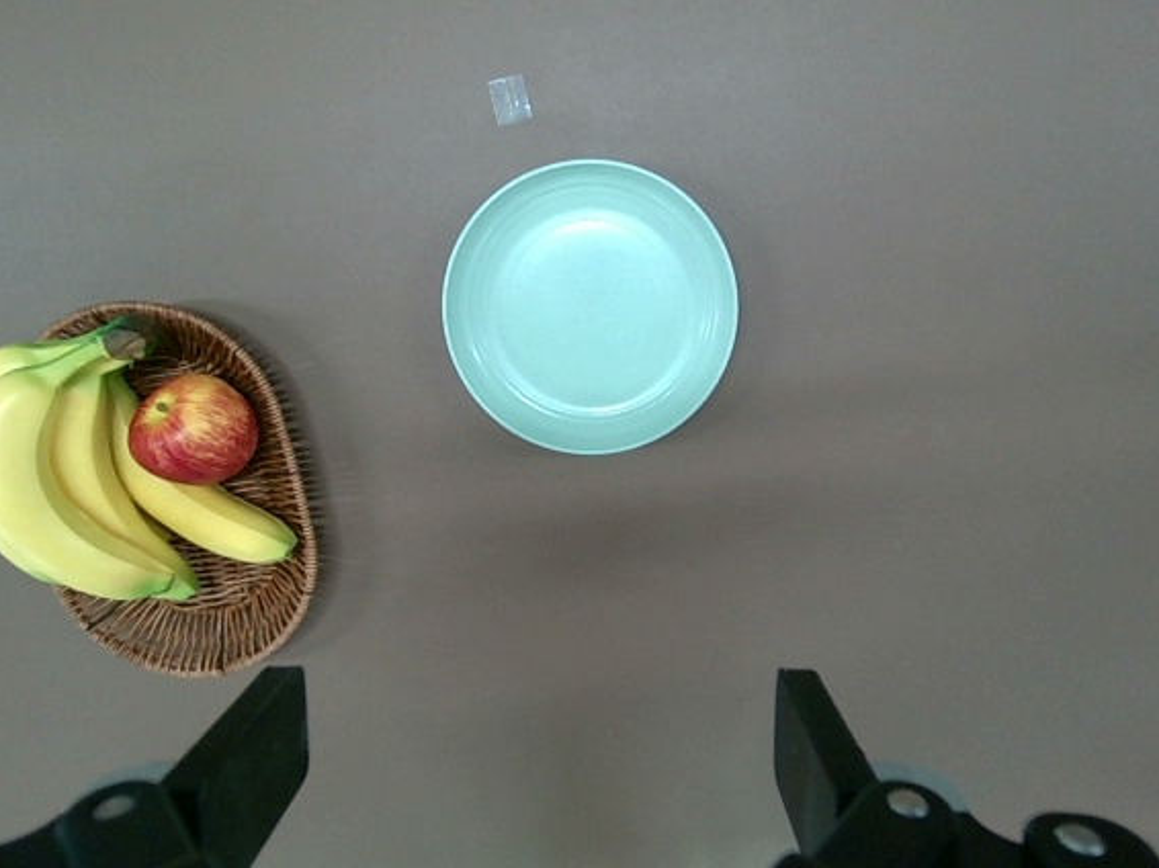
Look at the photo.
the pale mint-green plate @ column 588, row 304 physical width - 8 inches
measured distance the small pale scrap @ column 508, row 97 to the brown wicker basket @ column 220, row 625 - 17 inches
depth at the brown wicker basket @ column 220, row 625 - 23 inches
